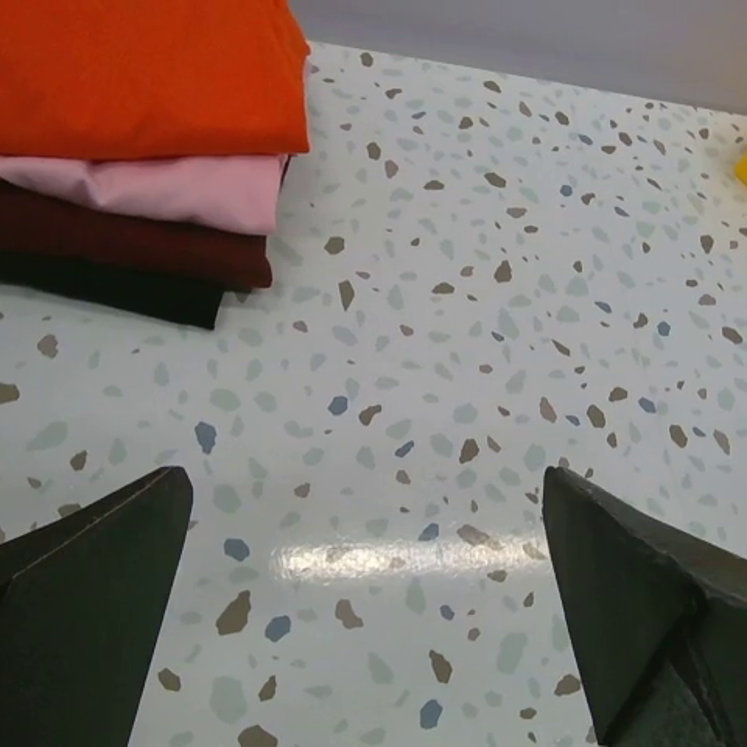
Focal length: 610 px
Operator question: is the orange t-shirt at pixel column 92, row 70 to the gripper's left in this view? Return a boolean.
True
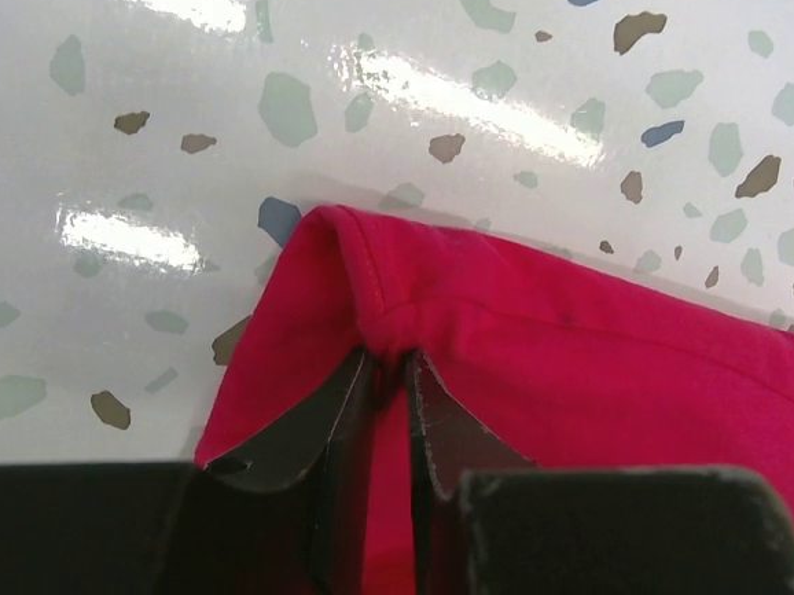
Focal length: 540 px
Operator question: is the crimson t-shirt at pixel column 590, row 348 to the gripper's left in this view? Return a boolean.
False
